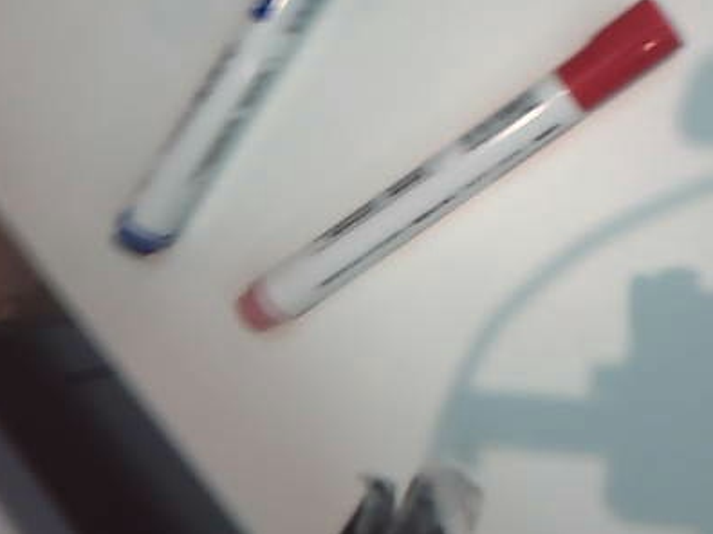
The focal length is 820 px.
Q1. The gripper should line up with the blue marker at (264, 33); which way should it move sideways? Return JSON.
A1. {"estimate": "left"}

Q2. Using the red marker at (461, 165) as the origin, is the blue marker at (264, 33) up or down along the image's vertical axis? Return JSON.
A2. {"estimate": "up"}

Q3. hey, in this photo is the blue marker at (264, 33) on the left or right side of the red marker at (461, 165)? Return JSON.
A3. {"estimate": "left"}

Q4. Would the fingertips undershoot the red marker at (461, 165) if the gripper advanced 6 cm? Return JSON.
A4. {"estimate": true}

